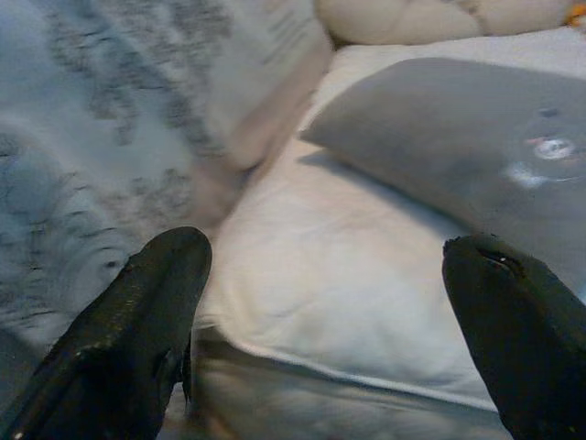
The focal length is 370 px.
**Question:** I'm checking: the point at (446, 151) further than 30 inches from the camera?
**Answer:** no

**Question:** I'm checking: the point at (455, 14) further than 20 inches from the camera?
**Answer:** yes

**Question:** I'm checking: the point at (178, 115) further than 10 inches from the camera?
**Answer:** yes

